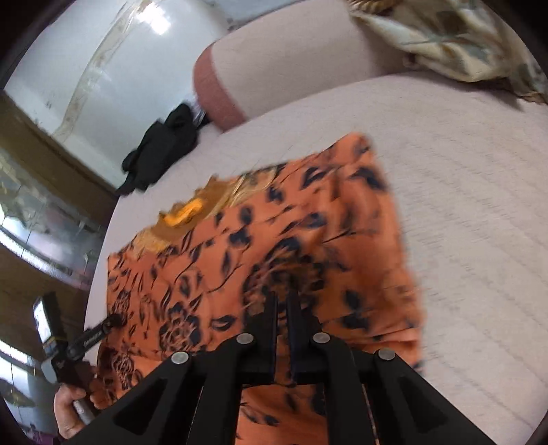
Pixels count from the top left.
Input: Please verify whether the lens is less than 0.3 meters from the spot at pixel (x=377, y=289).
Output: Yes
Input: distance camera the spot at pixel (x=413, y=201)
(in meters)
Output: The depth is 0.161 meters.
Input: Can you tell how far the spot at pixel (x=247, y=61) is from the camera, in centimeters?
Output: The spot at pixel (x=247, y=61) sits about 30.5 centimeters away.
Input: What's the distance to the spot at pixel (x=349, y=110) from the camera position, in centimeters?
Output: I'd say 26.3 centimeters.
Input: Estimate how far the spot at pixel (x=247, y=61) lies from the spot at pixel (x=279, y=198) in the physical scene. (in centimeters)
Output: The distance is about 34.5 centimeters.
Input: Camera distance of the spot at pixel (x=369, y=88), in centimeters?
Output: Depth: 26.8 centimeters.
